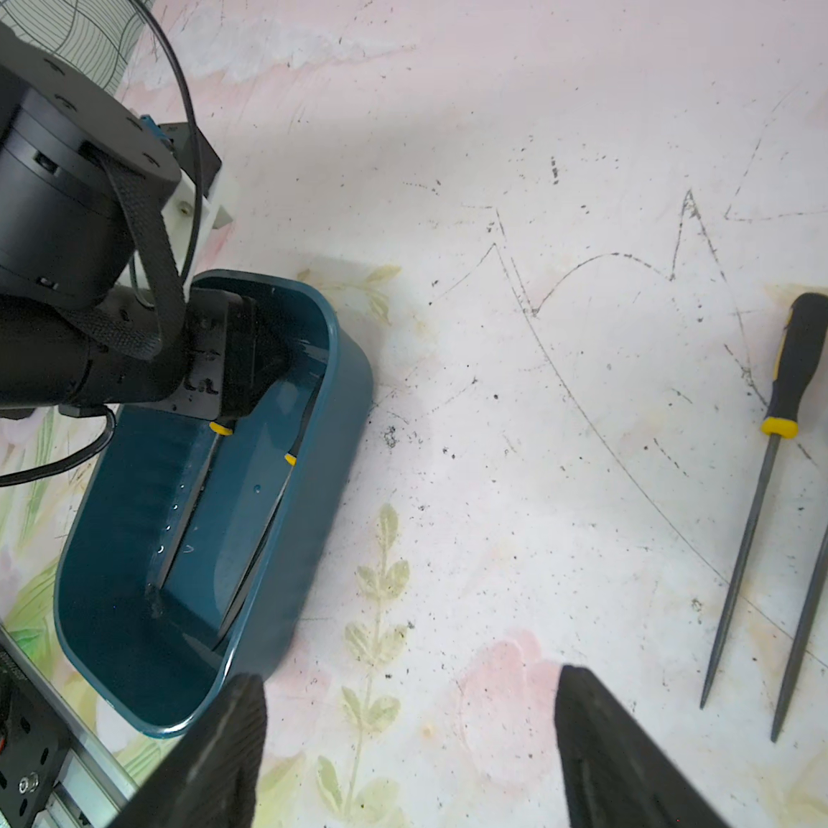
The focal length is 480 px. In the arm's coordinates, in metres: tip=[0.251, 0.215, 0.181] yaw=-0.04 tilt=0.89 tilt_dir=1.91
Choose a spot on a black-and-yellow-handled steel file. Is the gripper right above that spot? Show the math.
Black-and-yellow-handled steel file: pixel (811, 309)
Spot straight below the gripper: (549, 643)
Gap right in the image ≈ 0.129 m
Gap up in the image ≈ 0.131 m
Image right, in the arm's axes = (cos(yaw), sin(yaw)) = (cos(-0.04), sin(-0.04)) = (0.999, -0.040)
Image up, in the arm's axes = (-sin(yaw), cos(yaw)) = (0.040, 0.999)
Move = gap right × image right + gap up × image up = 0.129 × (0.999, -0.040) + 0.131 × (0.040, 0.999) = (0.134, 0.126) m
Goal = tip + move = (0.251, 0.215) + (0.134, 0.126) = (0.385, 0.341) m
Distance to move = √(0.134² + 0.126²) = 0.184 m
Lined up (within 0.02 m)? 0.184 ≥ 0.02, so no
